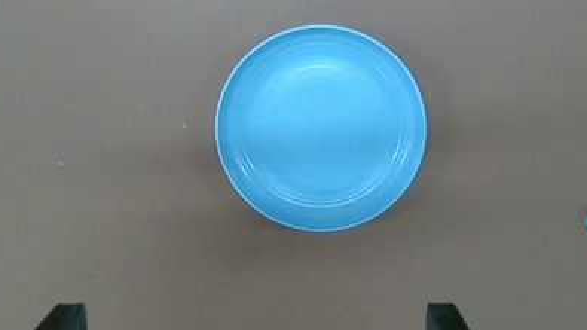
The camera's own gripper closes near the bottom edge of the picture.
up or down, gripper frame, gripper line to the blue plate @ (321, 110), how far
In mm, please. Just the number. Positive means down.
-16

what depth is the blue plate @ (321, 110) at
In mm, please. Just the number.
555

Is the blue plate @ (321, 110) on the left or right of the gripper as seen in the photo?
right

